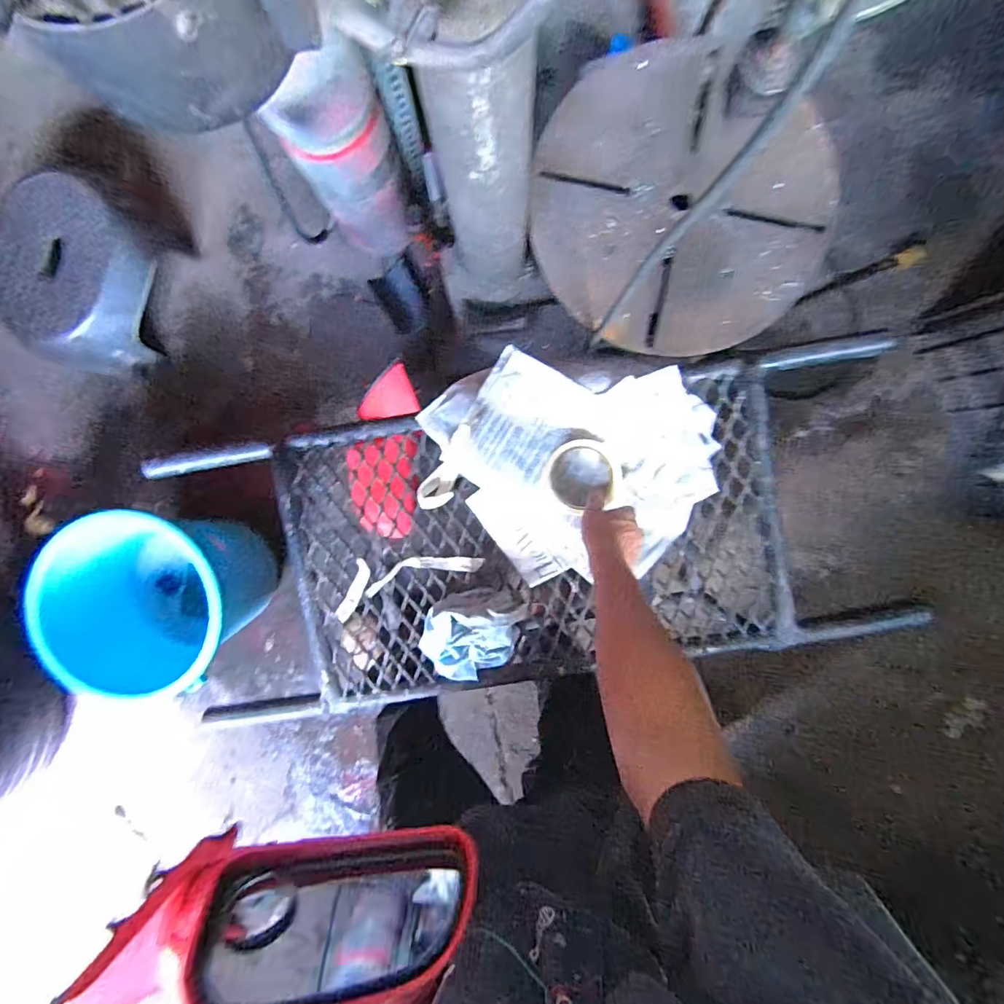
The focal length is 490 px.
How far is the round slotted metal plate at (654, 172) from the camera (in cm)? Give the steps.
Endpoints: (685, 38), (685, 357)
True size ≈ 41.7 cm
Size in the image = 357 - 38 = 319 px
Depth = focal length * true size / size in the image = 490 * 41.7 / 319 = 64.1 cm
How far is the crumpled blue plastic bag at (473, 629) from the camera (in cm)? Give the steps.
Endpoints: (420, 636), (518, 636)
True size ≈ 13.0 cm
Size in the image = 518 - 420 = 98 px
Depth = focal length * true size / size in the image = 490 * 13.0 / 98 = 65.0 cm
